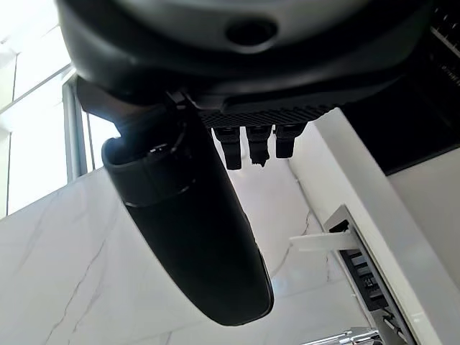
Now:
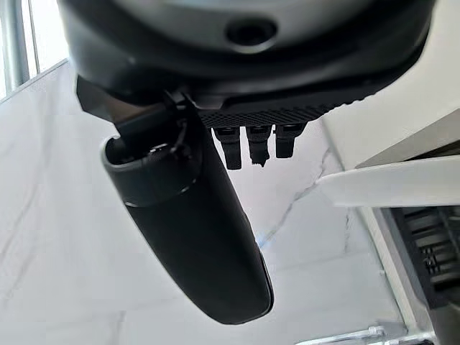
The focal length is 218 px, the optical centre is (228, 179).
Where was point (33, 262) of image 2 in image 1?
[97, 300]
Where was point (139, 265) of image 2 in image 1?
[181, 298]
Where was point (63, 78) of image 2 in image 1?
hidden
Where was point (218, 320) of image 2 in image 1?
on the gripper
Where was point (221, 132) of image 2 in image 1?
on the gripper
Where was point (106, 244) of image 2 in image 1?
[156, 282]
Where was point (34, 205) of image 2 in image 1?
[100, 254]
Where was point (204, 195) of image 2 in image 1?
on the gripper
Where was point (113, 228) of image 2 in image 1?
[161, 270]
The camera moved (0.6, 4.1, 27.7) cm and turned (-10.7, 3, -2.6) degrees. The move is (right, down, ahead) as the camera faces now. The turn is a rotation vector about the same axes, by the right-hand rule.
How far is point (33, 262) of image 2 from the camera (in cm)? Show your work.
Same point in image 1: (97, 300)
Lens distortion: small
With the camera's turn undone = (97, 300) rotated by (10.7, -3, 2.6) degrees = (88, 248)
Disparity in x = 88 − 33 = 55 px
Pixels from centre = 88 − 228 = -140 px
Depth = (focal length × move right − pixels from centre × move ahead) ÷ disparity = (218 × 0.6 − (-140) × 27.7) ÷ 55 = (130.8 − (-3878)) ÷ 55 = 4008.8 ÷ 55 = 72.9 cm
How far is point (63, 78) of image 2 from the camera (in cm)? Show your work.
Same point in image 1: hidden, so can't triangulate
Depth by eye ≈ 76.7 cm
